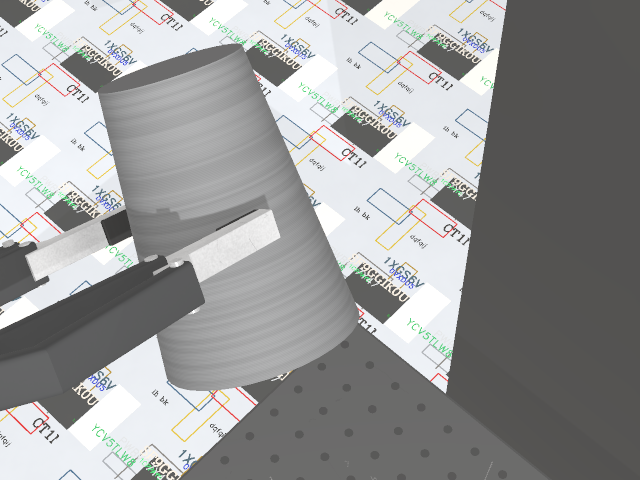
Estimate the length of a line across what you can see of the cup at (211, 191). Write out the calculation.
True size ≈ 12.5 cm
Edges: (168, 59), (273, 377)
Size in pixels = √((273 − 168)² + (377 − 59)²) = 335 px
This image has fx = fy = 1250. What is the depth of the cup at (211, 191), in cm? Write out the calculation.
Depth = focal length × true size / size in pixels = 1250 × 12.5 / 335 = 46.6 cm
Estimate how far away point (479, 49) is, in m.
2.040
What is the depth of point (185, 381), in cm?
46.2
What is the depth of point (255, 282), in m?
0.444
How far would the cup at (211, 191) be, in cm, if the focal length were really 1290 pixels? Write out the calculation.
Depth = focal length × true size / size in pixels = 1290 × 12.5 / 335 = 48.1 cm
